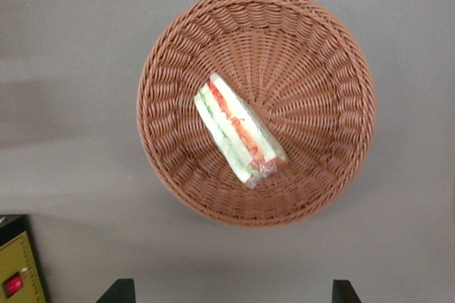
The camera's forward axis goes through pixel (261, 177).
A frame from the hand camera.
<question>Vector, fingertips to the sandwich, camera axes x right, y down, z forward, m.</question>
<answer>(-0.012, -0.105, 0.207)</answer>
